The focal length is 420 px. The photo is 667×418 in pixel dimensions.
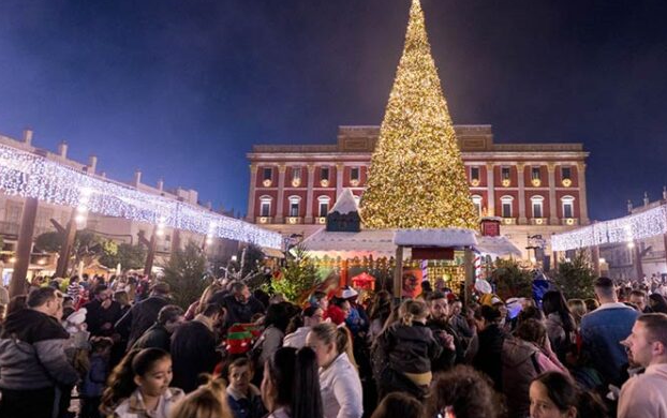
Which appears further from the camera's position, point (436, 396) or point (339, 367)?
point (339, 367)

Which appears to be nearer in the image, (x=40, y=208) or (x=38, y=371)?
(x=38, y=371)

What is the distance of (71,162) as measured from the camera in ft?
123

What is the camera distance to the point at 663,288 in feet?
40.7

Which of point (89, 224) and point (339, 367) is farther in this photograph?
point (89, 224)

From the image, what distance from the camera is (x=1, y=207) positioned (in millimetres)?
31229

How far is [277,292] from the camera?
10302 millimetres

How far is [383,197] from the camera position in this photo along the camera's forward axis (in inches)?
618

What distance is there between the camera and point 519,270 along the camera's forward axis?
13.0 meters

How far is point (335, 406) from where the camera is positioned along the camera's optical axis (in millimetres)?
2980

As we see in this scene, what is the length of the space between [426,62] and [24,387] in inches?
626

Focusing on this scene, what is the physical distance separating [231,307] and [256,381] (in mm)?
2083

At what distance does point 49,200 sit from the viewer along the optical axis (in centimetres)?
996

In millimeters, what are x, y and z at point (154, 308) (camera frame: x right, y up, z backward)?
(-2256, -1251, -5374)

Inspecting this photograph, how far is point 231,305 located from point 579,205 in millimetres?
46269

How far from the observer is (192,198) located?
53046 millimetres

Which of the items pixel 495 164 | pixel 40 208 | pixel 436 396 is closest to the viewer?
pixel 436 396

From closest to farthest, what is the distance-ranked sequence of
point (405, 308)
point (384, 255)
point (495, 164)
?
1. point (405, 308)
2. point (384, 255)
3. point (495, 164)

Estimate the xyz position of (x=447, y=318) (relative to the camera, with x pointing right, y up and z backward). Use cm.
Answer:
(153, -147, -557)

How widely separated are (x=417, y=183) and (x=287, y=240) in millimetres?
6416

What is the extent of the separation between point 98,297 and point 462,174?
13.3m

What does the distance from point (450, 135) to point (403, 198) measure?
3208mm

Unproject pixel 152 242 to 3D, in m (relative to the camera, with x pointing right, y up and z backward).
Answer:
(-6.85, -1.27, -16.04)
